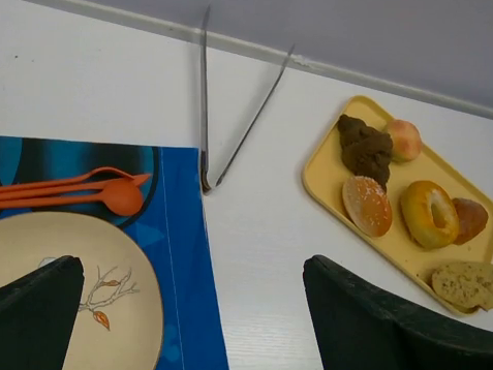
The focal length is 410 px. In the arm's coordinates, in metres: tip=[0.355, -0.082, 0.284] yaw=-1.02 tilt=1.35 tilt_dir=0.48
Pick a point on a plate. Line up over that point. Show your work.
Plate: pixel (115, 345)
Spot straight below the gripper: (112, 350)
Error right in the picture ≈ 0.003 m
Error up in the picture ≈ 0.004 m
Picture right, in the arm's axes = (cos(yaw), sin(yaw)) = (cos(-1.02), sin(-1.02)) = (0.523, -0.852)
Picture up, in the arm's axes = (-sin(yaw), cos(yaw)) = (0.852, 0.523)
Move = error right * picture right + error up * picture up = 0.003 * (0.523, -0.852) + 0.004 * (0.852, 0.523) = (0.005, 0.000) m
New position = tip + move = (0.355, -0.082) + (0.005, 0.000) = (0.360, -0.082) m
Distance to move = sqrt(0.005^2 + 0.000^2) = 0.005 m
Lined up to begin with (within 0.02 m)? 0.005 < 0.02, so yes
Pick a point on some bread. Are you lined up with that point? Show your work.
Bread: pixel (367, 206)
Spot straight below the gripper: (112, 350)
Error right in the picture ≈ 0.289 m
Error up in the picture ≈ 0.178 m
Picture right, in the arm's axes = (cos(yaw), sin(yaw)) = (cos(-1.02), sin(-1.02)) = (0.523, -0.852)
Picture up, in the arm's axes = (-sin(yaw), cos(yaw)) = (0.852, 0.523)
Move = error right * picture right + error up * picture up = 0.289 * (0.523, -0.852) + 0.178 * (0.852, 0.523) = (0.303, -0.153) m
New position = tip + move = (0.355, -0.082) + (0.303, -0.153) = (0.658, -0.235) m
Distance to move = sqrt(0.303^2 + (-0.153)^2) = 0.339 m
Lined up (within 0.02 m)? 0.339 >= 0.02, so no
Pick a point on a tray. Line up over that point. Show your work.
Tray: pixel (324, 175)
Spot straight below the gripper: (112, 350)
Error right in the picture ≈ 0.258 m
Error up in the picture ≈ 0.237 m
Picture right, in the arm's axes = (cos(yaw), sin(yaw)) = (cos(-1.02), sin(-1.02)) = (0.523, -0.852)
Picture up, in the arm's axes = (-sin(yaw), cos(yaw)) = (0.852, 0.523)
Move = error right * picture right + error up * picture up = 0.258 * (0.523, -0.852) + 0.237 * (0.852, 0.523) = (0.337, -0.096) m
New position = tip + move = (0.355, -0.082) + (0.337, -0.096) = (0.692, -0.178) m
Distance to move = sqrt(0.337^2 + (-0.096)^2) = 0.350 m
Lined up to begin with (within 0.02 m)? 0.350 >= 0.02, so no
